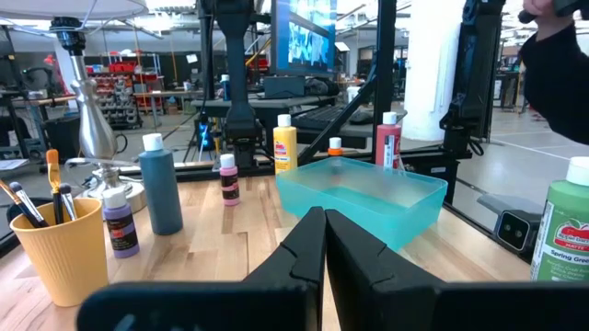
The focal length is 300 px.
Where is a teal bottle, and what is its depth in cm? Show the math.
Location: (156, 159)
Edge pixels: (152, 134), (167, 233)
Size in the image = sqrt((167 - 152)**2 + (233 - 134)**2) = 100 px
Real size ~ 16.7 cm
Distance = focal length * real size / size in the image = 300 * 16.7 / 100 = 50.1 cm
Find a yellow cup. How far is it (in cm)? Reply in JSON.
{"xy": [64, 246], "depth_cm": 32.2}
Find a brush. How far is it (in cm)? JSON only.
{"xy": [51, 154], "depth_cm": 34.4}
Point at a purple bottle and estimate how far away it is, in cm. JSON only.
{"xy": [117, 214], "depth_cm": 42.3}
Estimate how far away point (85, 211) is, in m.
0.360
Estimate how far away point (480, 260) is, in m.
0.399
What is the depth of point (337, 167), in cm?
64.3
